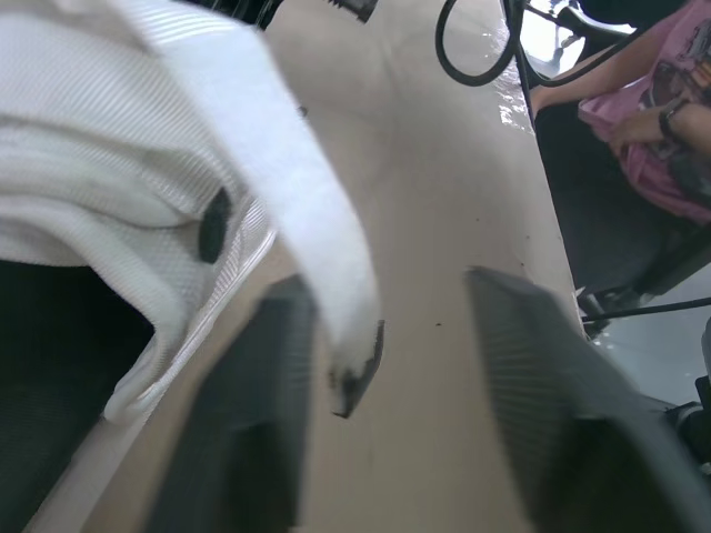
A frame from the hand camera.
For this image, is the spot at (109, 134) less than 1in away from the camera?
No

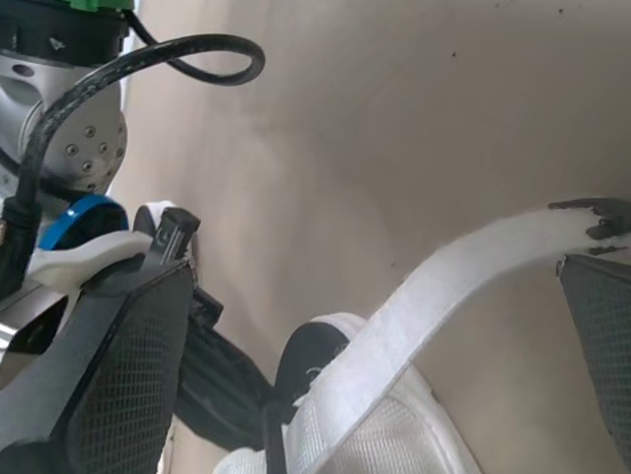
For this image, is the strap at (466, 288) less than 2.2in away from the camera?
No

